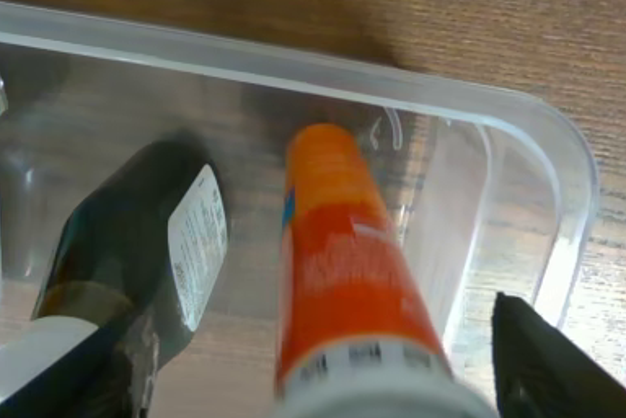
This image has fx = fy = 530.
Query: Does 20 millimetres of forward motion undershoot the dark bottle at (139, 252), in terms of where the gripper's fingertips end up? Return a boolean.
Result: true
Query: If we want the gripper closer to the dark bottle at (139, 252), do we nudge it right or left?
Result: left
